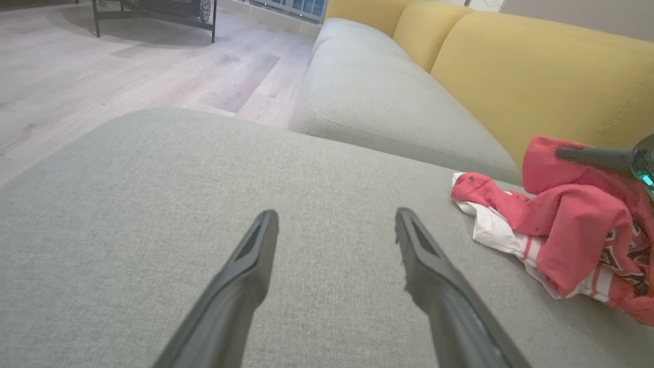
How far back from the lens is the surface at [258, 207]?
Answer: 28.3 cm
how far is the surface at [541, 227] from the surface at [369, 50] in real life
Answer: 119.0 cm
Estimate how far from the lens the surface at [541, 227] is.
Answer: 29.0 cm
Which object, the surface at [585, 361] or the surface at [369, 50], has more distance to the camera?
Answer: The surface at [369, 50]
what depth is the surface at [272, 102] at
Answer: 140.1 cm
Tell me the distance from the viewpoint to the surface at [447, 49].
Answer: 129.2 cm
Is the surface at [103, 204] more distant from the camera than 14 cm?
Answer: Yes
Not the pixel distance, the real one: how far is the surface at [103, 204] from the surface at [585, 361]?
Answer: 41.9 cm
